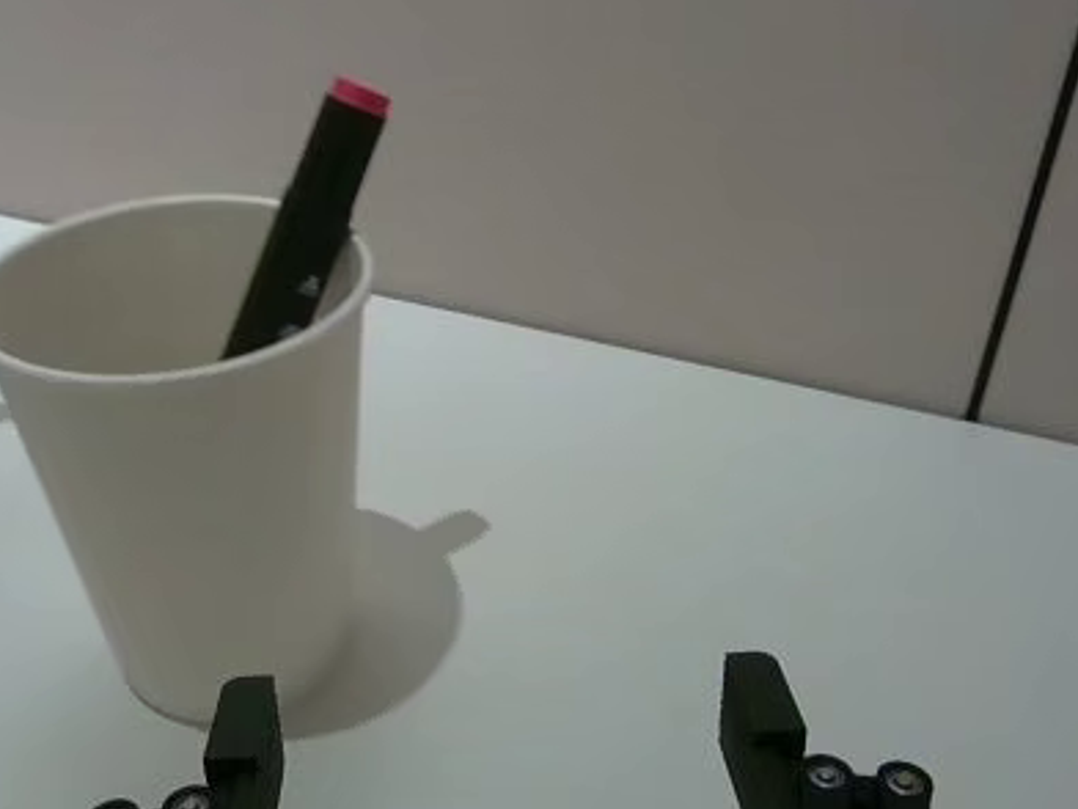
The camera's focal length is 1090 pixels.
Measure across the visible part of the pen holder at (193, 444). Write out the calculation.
Physical size ≈ 13.6 cm
Edge pixels: (126, 207), (334, 654)
Size in pixels = √((334 - 126)² + (654 - 207)²) = 493 px
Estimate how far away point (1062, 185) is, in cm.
34.6
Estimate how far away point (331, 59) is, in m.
0.429
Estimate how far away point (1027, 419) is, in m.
0.392
